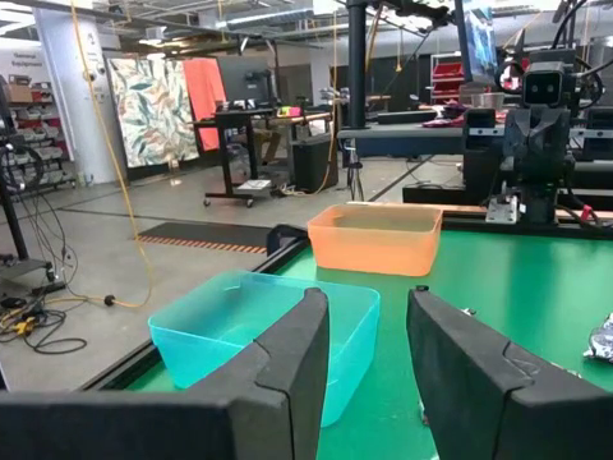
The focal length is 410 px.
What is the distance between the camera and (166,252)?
3.30 meters

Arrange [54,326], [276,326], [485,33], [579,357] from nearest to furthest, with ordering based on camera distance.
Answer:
[276,326], [579,357], [485,33], [54,326]

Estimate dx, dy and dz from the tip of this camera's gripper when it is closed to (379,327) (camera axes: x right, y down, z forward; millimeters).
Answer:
(64, 87, 340)

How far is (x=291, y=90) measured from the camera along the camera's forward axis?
5.04 metres

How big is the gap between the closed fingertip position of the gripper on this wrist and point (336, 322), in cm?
31.5

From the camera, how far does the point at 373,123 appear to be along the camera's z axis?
126.0 centimetres

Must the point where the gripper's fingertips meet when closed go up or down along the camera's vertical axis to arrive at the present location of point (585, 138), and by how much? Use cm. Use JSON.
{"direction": "up", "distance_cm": 13.3}

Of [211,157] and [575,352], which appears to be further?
[211,157]

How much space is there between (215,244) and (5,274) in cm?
137.7

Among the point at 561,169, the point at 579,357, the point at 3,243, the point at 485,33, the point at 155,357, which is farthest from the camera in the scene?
the point at 3,243

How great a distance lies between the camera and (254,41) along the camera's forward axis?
5.30m

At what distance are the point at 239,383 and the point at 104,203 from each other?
5574mm

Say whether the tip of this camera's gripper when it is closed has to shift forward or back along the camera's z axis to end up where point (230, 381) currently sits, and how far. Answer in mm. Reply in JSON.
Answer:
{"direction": "back", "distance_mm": 47}

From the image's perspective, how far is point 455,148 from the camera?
1010 mm

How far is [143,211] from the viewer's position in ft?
15.05

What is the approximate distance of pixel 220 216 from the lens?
408.2 centimetres

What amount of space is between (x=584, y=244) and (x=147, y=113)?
578.7 cm

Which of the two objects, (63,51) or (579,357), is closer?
(579,357)

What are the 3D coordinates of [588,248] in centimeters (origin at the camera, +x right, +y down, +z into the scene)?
(42.6, 2.8, 59.5)

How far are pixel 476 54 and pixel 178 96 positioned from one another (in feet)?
17.35

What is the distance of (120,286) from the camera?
2.77 meters

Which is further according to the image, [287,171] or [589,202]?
[287,171]

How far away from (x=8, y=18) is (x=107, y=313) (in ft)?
15.16

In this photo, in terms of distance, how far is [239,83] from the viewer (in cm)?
422.6

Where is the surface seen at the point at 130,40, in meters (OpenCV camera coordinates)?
(-2.259, -2.450, 5.479)

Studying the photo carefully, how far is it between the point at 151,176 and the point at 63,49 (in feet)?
5.99

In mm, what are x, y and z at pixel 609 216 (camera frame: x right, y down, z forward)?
(521, -23, 674)
